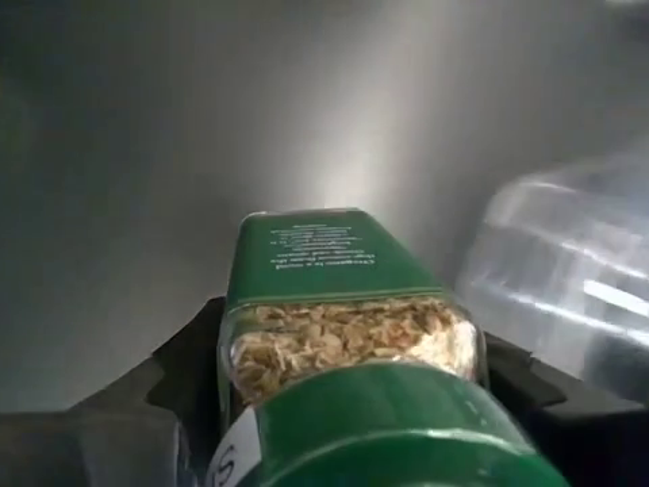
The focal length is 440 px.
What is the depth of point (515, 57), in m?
0.253
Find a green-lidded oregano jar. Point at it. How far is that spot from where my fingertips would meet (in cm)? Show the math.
Where the fingertips would meet: pixel (329, 321), depth ≈ 10.9 cm
Green-lidded oregano jar: pixel (340, 305), depth ≈ 6.9 cm
Ahead = object depth - fingertip depth = 6.9 - 10.9 = -4.0 cm
Right of the fingertips ≈ -0.2 cm
Down from the fingertips ≈ -0.9 cm
Straight-line distance = √(ahead² + right² + down²) = √((-4.0)² + (-0.2)² + (-0.9)²) = 4.1 cm
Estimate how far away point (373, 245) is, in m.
0.091
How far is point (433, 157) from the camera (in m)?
0.255
